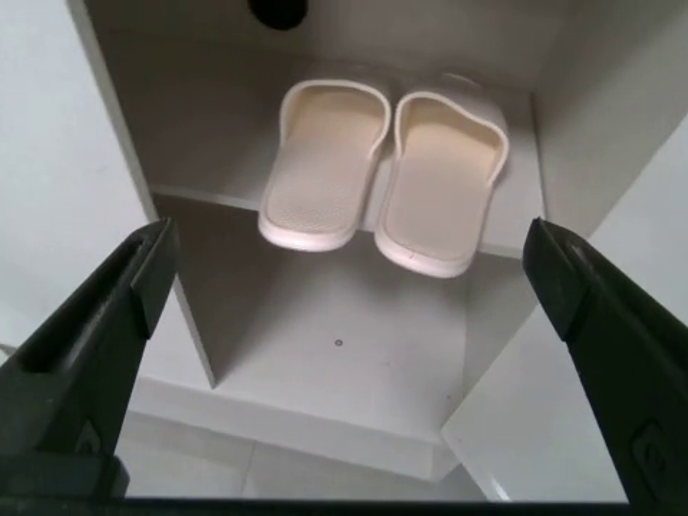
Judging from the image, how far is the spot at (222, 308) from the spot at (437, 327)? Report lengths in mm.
The distance separating the spot at (222, 308) and the spot at (437, 327) is roughly 245mm.

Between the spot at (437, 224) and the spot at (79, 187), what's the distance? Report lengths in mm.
The straight-line distance between the spot at (437, 224) and the spot at (79, 187) is 236mm.

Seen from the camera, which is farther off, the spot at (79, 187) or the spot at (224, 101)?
Comparing the spot at (224, 101) and the spot at (79, 187), the more distant object is the spot at (224, 101).

